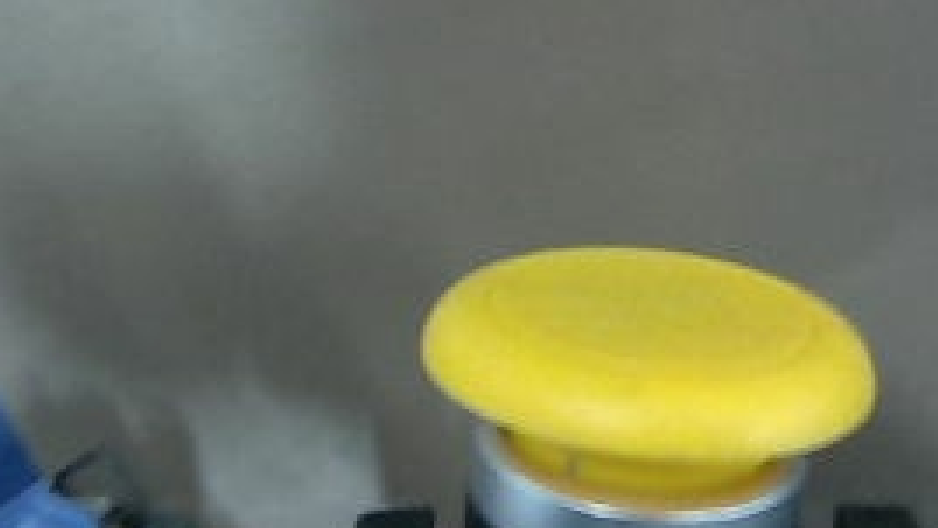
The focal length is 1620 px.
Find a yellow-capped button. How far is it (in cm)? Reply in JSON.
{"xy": [649, 375], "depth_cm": 13.8}
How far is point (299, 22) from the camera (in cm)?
17.3
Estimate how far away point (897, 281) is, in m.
0.18
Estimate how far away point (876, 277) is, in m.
0.18
